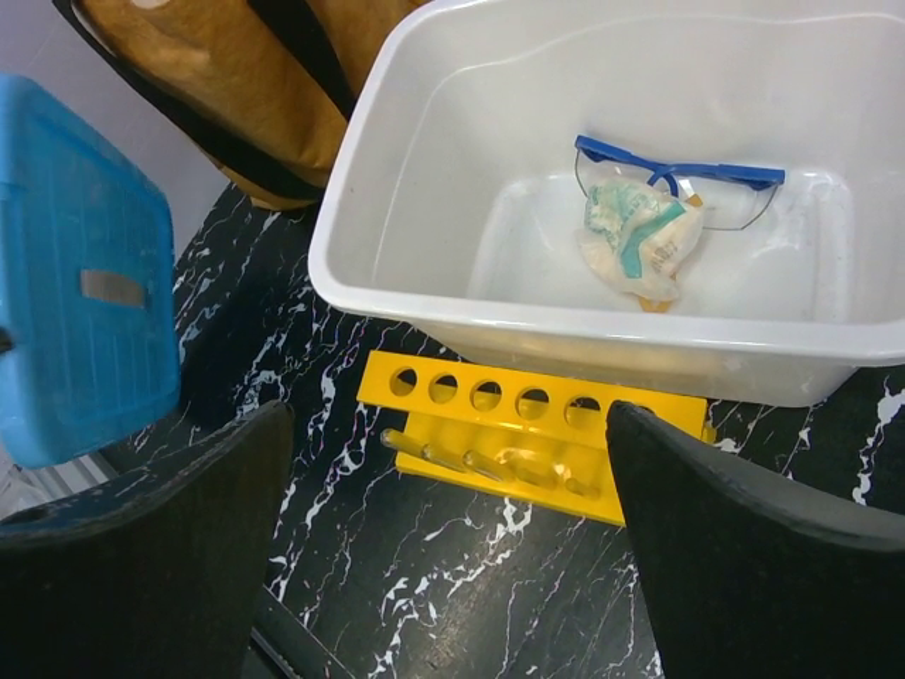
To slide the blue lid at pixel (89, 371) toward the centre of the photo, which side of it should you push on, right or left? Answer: left
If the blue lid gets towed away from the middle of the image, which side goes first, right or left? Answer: left
